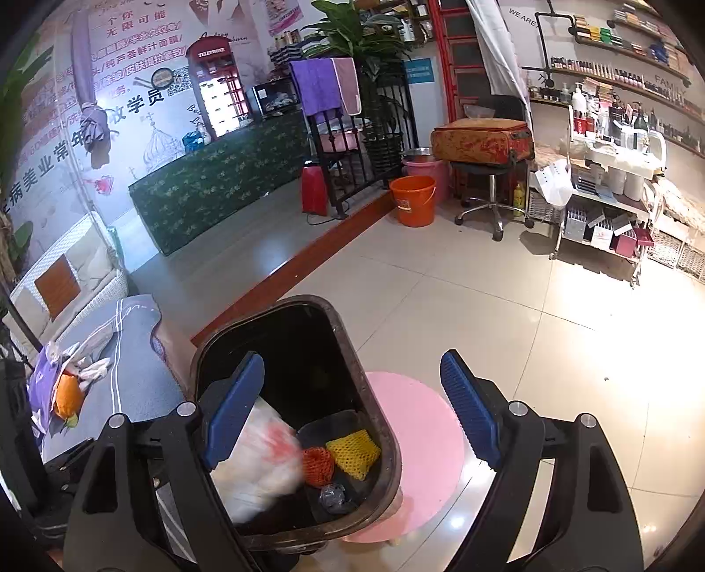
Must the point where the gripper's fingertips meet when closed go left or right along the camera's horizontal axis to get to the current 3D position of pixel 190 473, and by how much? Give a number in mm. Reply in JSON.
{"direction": "left", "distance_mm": 42}

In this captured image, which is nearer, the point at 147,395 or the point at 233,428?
the point at 233,428

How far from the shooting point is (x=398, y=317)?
3.614 feet

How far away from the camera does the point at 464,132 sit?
3.690ft

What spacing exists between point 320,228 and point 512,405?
1.57m

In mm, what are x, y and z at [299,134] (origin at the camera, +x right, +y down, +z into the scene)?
(-591, -1608, 2534)

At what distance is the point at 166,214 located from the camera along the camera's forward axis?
186.6 cm

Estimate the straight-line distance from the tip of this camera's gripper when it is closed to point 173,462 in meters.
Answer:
0.10

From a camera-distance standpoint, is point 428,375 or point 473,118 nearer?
point 428,375

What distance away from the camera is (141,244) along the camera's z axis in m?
2.08

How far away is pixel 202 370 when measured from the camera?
0.30 meters

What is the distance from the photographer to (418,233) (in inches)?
61.17

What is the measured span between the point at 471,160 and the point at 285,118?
207.1cm

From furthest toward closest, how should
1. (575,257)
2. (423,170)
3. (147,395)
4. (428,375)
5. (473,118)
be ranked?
(423,170) > (473,118) > (575,257) > (428,375) > (147,395)

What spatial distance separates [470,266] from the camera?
1.23 metres

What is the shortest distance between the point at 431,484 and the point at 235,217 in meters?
2.41

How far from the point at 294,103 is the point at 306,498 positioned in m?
3.22

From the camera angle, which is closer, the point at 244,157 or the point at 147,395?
the point at 147,395

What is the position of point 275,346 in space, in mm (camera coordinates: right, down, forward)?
(-118, 89, 383)

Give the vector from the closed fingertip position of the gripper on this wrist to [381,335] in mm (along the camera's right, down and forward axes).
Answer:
(101, 157, 916)

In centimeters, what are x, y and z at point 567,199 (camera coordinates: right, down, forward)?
(94.3, -38.7, 89.2)

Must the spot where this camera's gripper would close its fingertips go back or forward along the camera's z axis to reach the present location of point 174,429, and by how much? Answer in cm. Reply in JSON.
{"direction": "back", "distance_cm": 7.0}

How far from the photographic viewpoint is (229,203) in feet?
7.38

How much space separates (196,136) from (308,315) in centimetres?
266.4

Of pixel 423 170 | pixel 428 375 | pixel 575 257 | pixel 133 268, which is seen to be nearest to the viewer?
pixel 428 375

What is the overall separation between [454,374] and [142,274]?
263.2cm

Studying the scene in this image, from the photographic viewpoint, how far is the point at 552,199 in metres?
0.94
